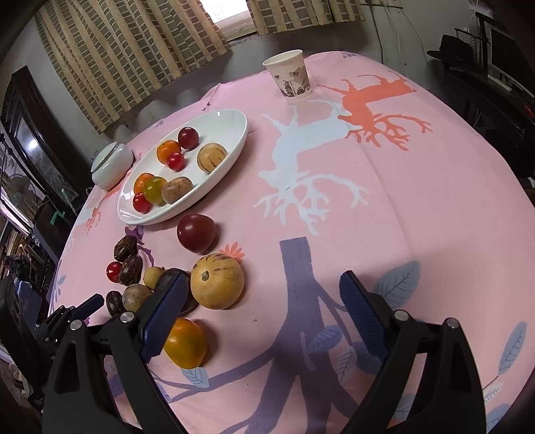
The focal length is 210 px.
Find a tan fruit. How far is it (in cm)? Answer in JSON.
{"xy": [210, 156], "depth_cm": 24.1}
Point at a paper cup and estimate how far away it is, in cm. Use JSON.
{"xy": [287, 68], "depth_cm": 26.3}
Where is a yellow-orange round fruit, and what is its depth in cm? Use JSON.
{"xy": [216, 282], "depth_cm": 14.2}
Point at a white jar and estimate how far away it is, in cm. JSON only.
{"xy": [112, 163], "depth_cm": 40.0}
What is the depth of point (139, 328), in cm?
6.3
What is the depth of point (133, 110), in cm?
89.0
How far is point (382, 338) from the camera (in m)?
0.061
